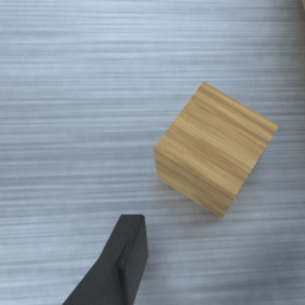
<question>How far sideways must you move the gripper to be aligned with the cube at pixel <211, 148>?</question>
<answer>Left by 5 mm</answer>
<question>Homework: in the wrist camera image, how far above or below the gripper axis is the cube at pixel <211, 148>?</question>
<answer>Up by 25 mm</answer>
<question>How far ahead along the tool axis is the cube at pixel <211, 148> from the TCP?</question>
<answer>9 mm</answer>
